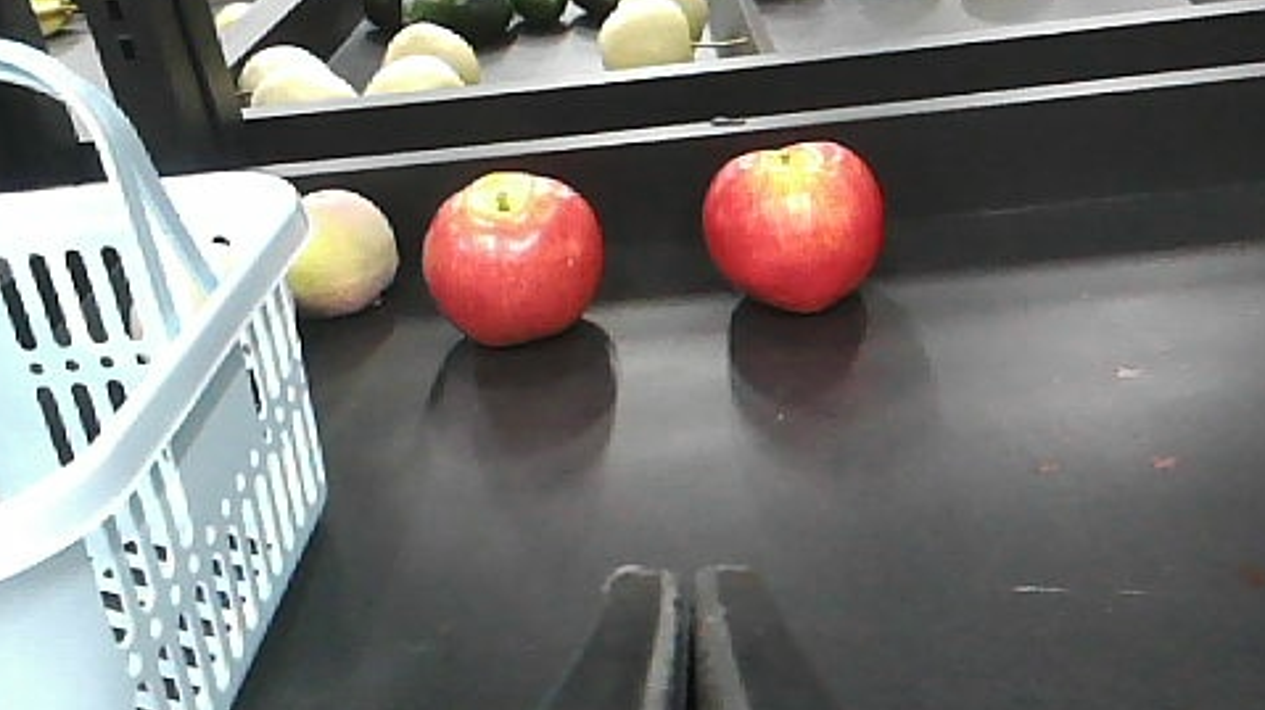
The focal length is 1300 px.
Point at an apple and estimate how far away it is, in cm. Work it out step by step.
Position in the image: (511, 257)
Opposite edges: (423, 258), (603, 258)
Span in pixels = 603 - 423 = 180 px
Physical span ~ 9.6 cm
Distance = focal length * physical span / span in pixels = 1300 * 9.6 / 180 = 69.3 cm
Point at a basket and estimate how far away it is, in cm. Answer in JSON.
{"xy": [88, 473], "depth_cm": 35.9}
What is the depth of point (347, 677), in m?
0.503
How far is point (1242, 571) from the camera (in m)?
0.496
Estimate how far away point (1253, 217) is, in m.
0.769
